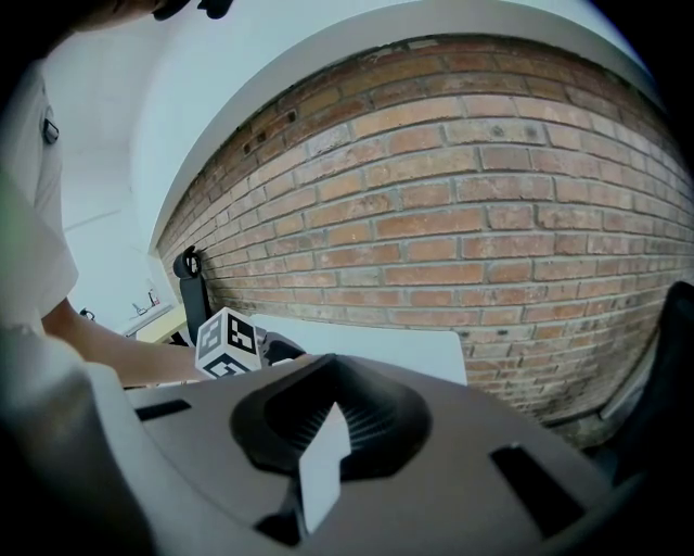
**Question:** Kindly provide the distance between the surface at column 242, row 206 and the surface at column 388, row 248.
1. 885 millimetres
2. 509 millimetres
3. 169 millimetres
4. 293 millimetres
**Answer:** 2

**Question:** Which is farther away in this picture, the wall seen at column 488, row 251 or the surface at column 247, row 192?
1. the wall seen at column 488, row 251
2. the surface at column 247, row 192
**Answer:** 2

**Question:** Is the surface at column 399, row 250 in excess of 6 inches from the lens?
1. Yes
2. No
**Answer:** 1

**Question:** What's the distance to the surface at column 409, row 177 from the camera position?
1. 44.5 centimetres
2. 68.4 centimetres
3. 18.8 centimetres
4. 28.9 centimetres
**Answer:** 4

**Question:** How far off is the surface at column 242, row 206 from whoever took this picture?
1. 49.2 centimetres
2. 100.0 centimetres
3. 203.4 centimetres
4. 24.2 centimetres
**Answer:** 1

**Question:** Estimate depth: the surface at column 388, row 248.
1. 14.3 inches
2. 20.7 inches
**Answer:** 1

